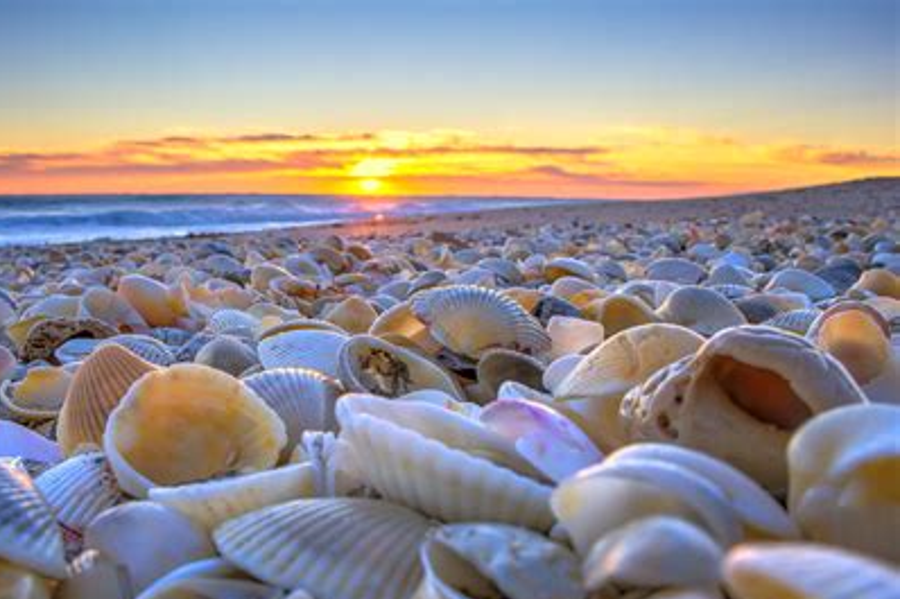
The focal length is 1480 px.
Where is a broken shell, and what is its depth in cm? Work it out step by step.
Pixel: (333, 554)
Endpoints: (215, 530), (419, 573)
Apparent span = √((419 − 215)² + (573 − 530)²) = 208 px
True span ≈ 4.0 cm
Depth = focal length × true span / apparent span = 1480 × 4.0 / 208 = 28.5 cm
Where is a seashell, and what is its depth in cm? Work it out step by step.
Pixel: (740, 398)
Endpoints: (622, 419), (851, 380)
Apparent span = √((851 − 622)² + (419 − 380)²) = 232 px
True span ≈ 4.8 cm
Depth = focal length × true span / apparent span = 1480 × 4.8 / 232 = 30.6 cm
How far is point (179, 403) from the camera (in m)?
0.361
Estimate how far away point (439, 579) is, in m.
0.266
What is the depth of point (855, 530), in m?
0.262
